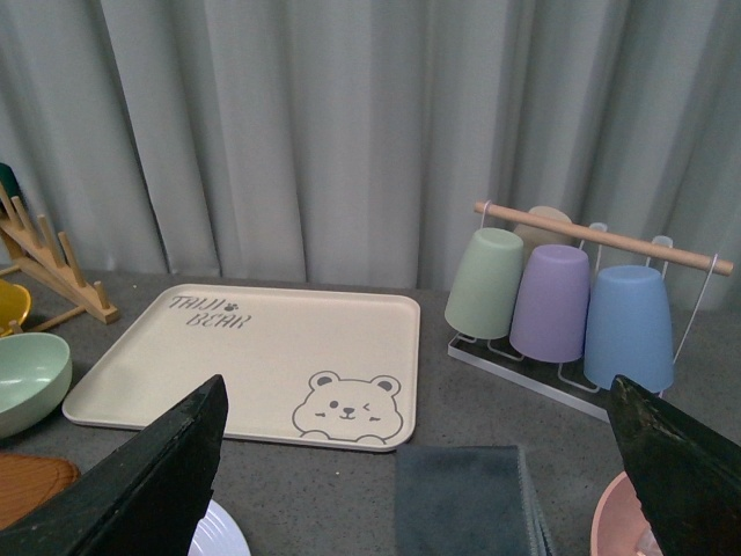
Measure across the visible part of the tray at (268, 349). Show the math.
Actual size ≈ 38.1 cm
Opposite edges: (103, 355), (417, 375)
Size in pixels = sqrt((417 - 103)^2 + (375 - 355)^2) = 315 px
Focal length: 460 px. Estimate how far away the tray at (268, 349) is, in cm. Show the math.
Distance from the camera = focal length * actual size / size in pixels = 460 * 38.1 / 315 = 55.6 cm
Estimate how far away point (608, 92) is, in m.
0.583
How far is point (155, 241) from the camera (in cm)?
72.5
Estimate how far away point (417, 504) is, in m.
0.384
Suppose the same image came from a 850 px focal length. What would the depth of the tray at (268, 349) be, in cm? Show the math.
Distance from the camera = focal length * actual size / size in pixels = 850 * 38.1 / 315 = 102.8 cm
